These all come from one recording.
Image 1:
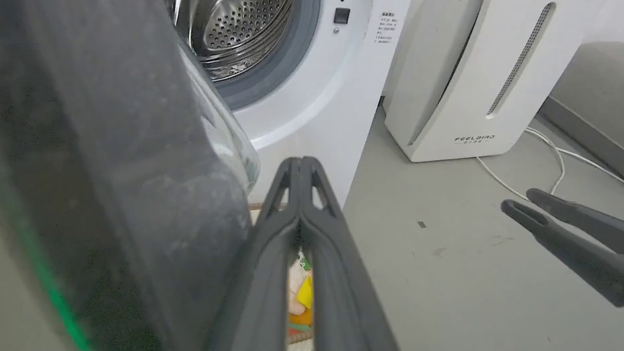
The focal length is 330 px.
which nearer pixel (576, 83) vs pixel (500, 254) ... Pixel (500, 254).
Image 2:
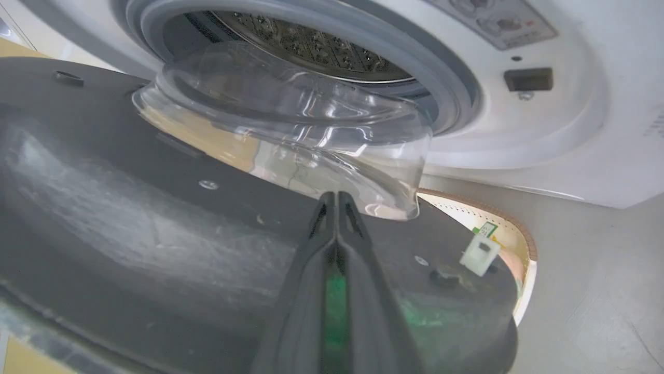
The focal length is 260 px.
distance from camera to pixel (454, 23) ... 110 mm.
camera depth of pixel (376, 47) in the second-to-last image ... 475 mm.
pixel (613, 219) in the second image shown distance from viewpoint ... 414 mm.
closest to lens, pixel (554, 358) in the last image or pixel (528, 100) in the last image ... Pixel (528, 100) in the last image.
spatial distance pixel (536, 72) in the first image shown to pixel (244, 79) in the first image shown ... 759 mm.
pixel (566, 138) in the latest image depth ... 177 mm.
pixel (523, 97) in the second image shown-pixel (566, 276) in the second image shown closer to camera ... Pixel (523, 97) in the second image shown.
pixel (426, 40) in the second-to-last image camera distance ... 872 mm.
